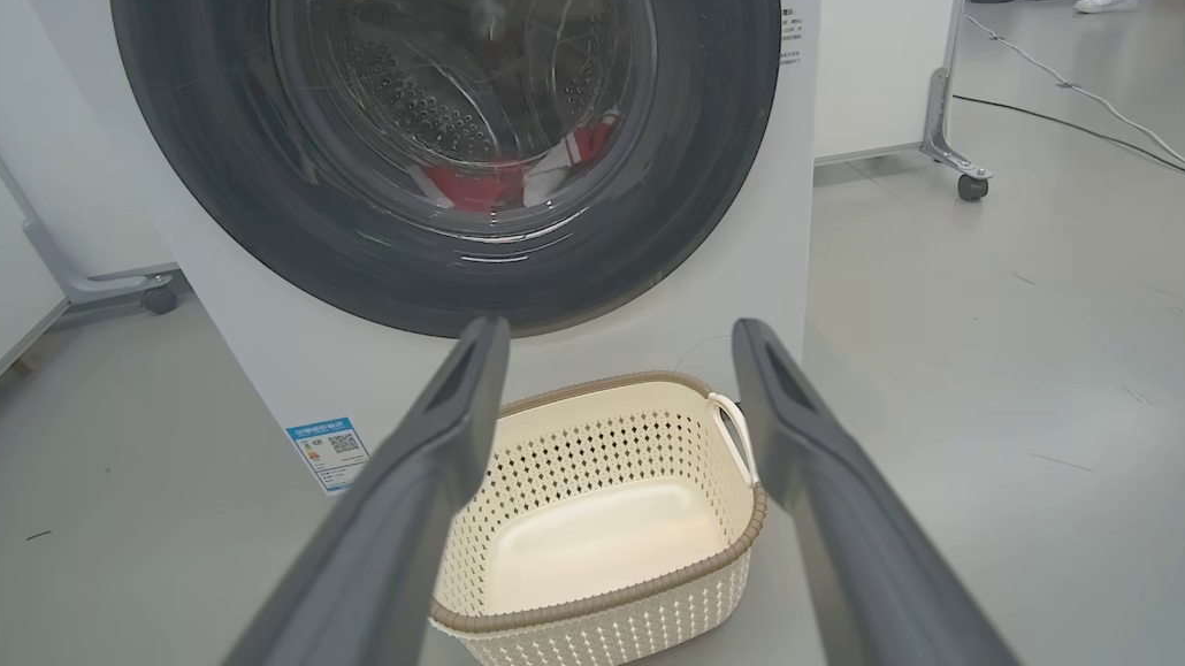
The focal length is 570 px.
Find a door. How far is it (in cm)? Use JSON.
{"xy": [724, 104], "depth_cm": 44.6}
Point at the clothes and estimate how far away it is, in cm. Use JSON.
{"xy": [514, 176], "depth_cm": 54.5}
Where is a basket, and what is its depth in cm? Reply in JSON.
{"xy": [595, 609], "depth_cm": 38.3}
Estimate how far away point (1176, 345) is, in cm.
71.7
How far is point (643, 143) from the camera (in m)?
0.488
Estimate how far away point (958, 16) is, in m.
1.072
